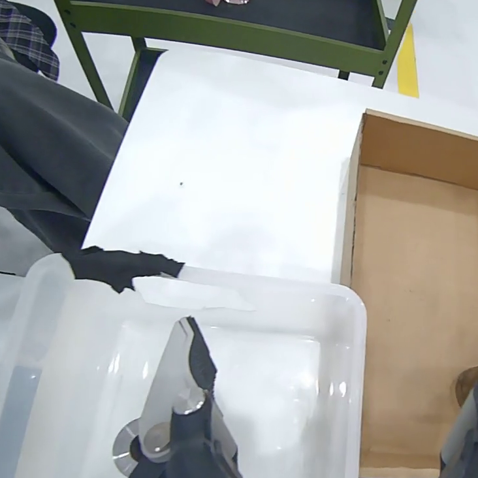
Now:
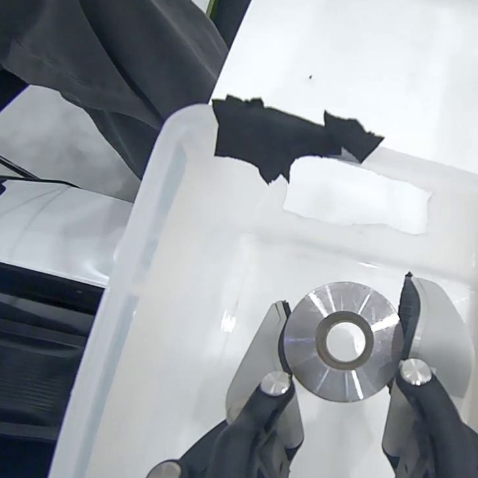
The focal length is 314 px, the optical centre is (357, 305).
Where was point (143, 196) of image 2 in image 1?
[18, 322]
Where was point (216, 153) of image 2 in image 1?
[76, 277]
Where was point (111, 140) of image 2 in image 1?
[28, 225]
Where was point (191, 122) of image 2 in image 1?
[49, 264]
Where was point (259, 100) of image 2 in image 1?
[95, 247]
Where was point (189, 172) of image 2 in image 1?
[56, 294]
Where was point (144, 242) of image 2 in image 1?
[19, 353]
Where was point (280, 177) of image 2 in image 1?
[126, 289]
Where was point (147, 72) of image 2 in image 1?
[53, 173]
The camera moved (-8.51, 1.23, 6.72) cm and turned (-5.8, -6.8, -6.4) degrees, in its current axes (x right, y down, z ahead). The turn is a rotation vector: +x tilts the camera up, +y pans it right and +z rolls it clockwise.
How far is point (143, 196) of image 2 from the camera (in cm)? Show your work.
Same point in image 1: (18, 322)
Lens distortion: too large to triangulate
Depth ≈ 11.4 cm
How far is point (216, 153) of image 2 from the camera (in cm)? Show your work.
Same point in image 1: (76, 277)
Lens distortion: too large to triangulate
Depth ≈ 13.8 cm
